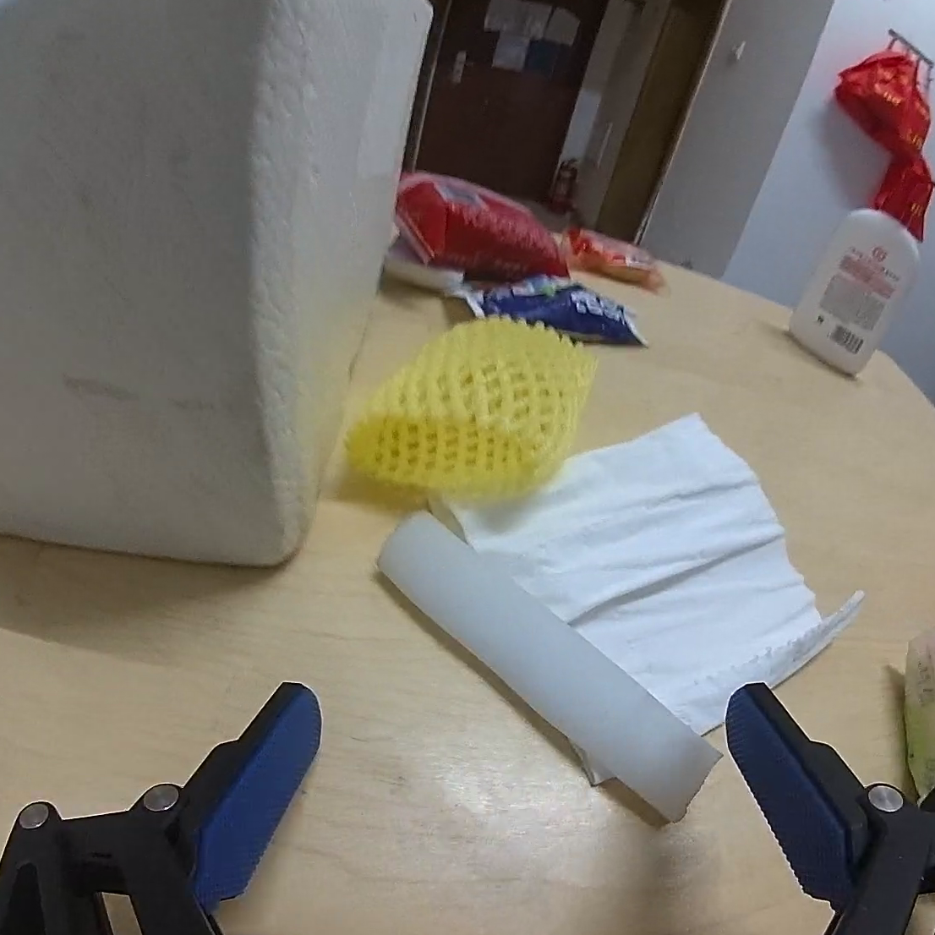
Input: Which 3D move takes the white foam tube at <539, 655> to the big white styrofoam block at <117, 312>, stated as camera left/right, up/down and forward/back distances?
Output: left: 3.3 in, then up: 2.9 in, then back: 2.4 in
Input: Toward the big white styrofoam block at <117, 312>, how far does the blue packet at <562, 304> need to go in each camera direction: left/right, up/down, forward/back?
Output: left: 4.0 in, then down: 3.2 in, then back: 7.3 in
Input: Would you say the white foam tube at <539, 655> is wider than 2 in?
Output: no
